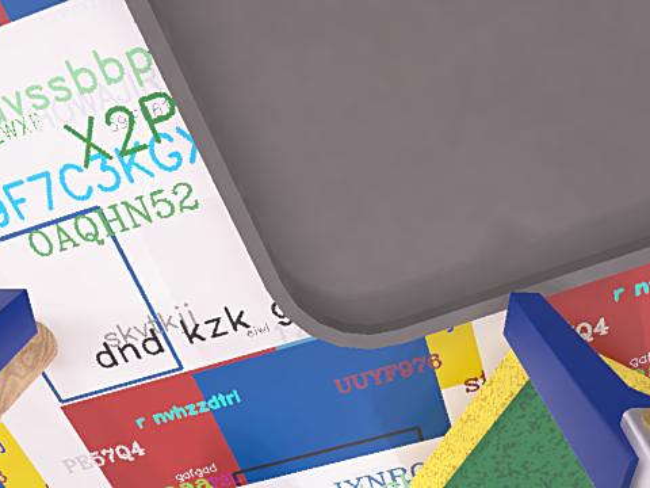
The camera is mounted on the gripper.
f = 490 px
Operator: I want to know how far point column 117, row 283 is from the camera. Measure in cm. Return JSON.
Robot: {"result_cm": 19.8}
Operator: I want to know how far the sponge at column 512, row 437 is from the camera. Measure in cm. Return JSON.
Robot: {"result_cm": 18.8}
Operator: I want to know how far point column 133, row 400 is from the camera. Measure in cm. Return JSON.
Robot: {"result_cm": 21.9}
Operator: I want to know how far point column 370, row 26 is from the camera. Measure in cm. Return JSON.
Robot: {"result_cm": 15.9}
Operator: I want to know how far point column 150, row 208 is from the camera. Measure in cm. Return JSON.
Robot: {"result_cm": 18.6}
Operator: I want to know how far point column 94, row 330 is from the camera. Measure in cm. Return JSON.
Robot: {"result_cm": 20.6}
